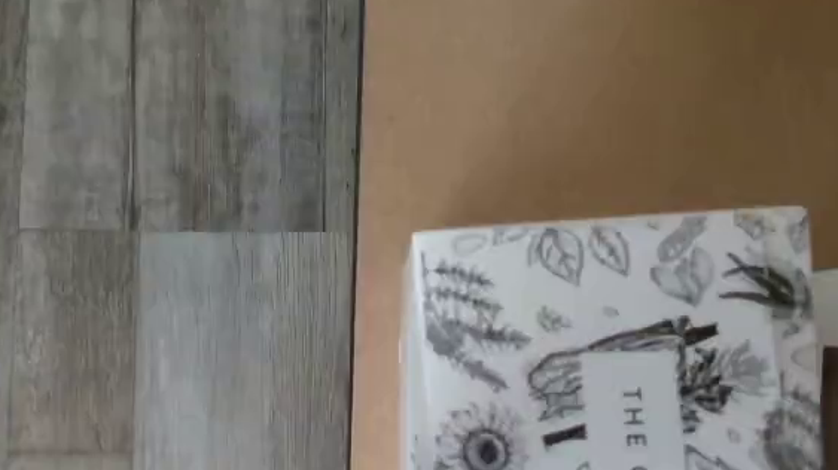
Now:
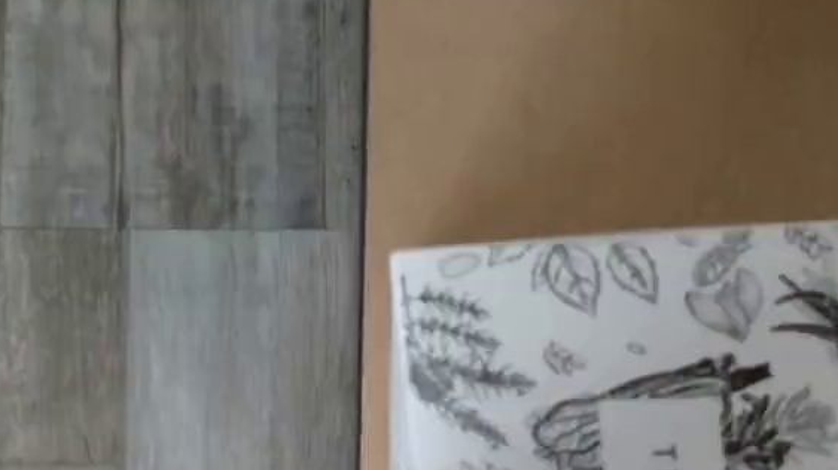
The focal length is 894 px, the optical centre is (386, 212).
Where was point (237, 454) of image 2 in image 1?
[240, 445]
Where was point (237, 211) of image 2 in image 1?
[242, 214]
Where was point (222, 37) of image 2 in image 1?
[229, 50]
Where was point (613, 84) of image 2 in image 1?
[593, 91]
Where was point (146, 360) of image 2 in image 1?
[155, 355]
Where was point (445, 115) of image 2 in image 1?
[434, 120]
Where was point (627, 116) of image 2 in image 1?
[606, 121]
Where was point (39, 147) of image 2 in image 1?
[57, 154]
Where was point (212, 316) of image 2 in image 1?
[217, 313]
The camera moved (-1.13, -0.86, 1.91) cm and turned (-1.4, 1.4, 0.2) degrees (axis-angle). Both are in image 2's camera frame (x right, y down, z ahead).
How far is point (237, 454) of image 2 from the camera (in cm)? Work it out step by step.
In image 1: (240, 445)
Lens distortion: small
Corrected for the turn = (240, 445) rotated by (1.4, -1.4, -0.2) degrees = (219, 423)
Parallax in y = 423 - 454 = -31 px
Pixels from centre = 423 - 212 = 211 px
Depth = (focal length * move down - pixels from centre * move ahead) / parallax = (894 * (-0.86) - 211 * 1.91) / (-31) = (-768.84 - 403.01) / (-31) = -1171.85 / (-31) = 37.8 cm
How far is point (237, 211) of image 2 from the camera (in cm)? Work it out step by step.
In image 1: (242, 214)
Lens distortion: small
Corrected for the turn = (242, 214) rotated by (1.4, -1.4, -0.2) degrees = (219, 193)
Parallax in x = 219 - 237 = -18 px
Pixels from centre = 219 - 386 = -167 px
Depth = (focal length * move right - pixels from centre * move ahead) / parallax = (894 * (-1.13) - (-167) * 1.91) / (-18) = (-1010.22 - (-318.97)) / (-18) = -691.25 / (-18) = 38.4 cm
